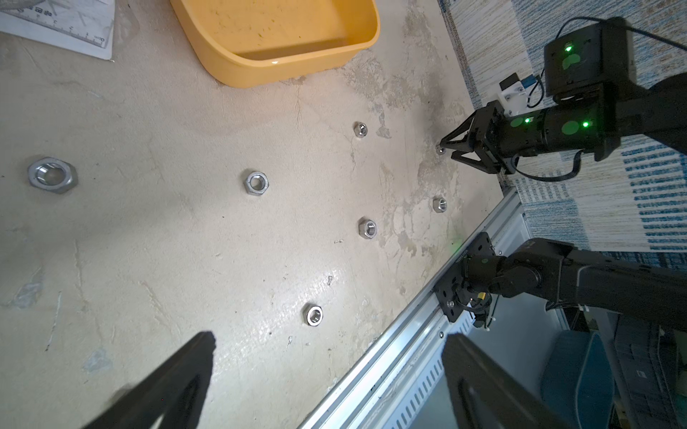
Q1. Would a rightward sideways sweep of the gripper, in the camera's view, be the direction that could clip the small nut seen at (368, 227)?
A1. Yes.

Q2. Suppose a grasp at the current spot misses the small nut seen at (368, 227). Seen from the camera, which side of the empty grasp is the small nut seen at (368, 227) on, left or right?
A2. Right.

